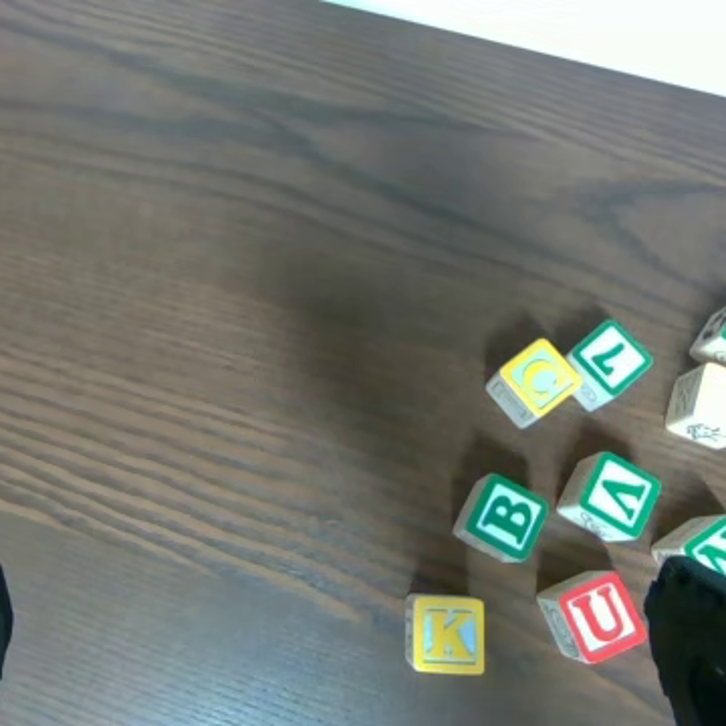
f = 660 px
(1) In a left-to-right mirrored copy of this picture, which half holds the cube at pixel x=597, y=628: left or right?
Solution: Left
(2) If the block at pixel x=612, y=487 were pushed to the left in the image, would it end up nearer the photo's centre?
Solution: Yes
